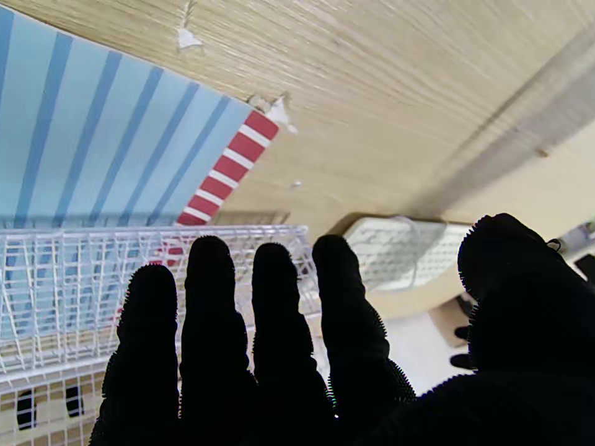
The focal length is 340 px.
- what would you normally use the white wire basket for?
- it's normally used for holding or storing things.
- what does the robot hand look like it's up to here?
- it seems to be reaching out over a white wire basket by a wooden desk, but the exact task isn't clear.
- Order pixel 69,415 and the keyboard seen at 405,253 by distance to the camera: which is closest?
- The keyboard seen at 405,253
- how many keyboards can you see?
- there's one keyboard in view.
